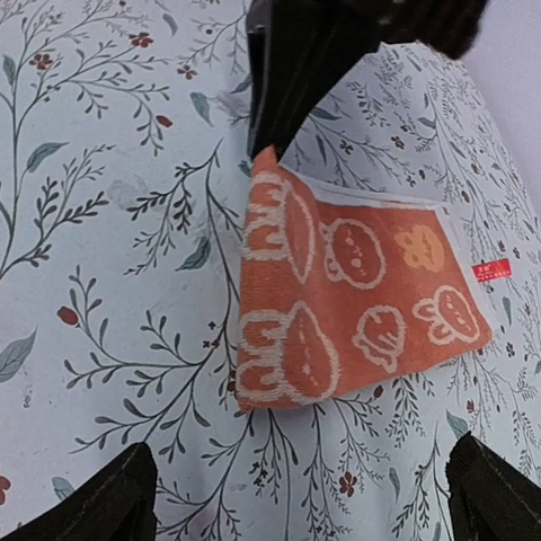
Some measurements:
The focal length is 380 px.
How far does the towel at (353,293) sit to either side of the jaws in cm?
3.3 cm to the right
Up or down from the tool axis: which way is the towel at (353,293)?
down
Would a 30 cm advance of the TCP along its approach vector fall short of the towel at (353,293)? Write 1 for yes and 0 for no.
0
